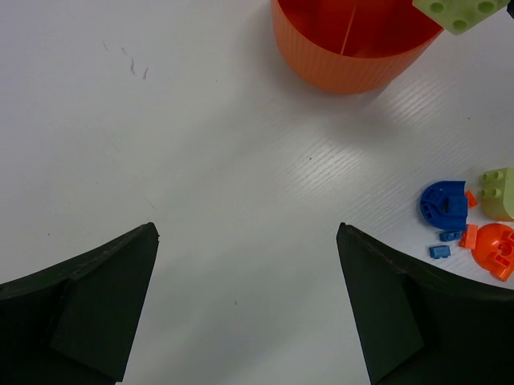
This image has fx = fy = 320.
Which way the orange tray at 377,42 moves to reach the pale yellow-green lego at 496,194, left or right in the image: right.
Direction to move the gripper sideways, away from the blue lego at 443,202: left.
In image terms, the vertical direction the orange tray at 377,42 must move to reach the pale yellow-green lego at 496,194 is down.
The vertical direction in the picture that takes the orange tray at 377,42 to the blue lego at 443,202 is down.
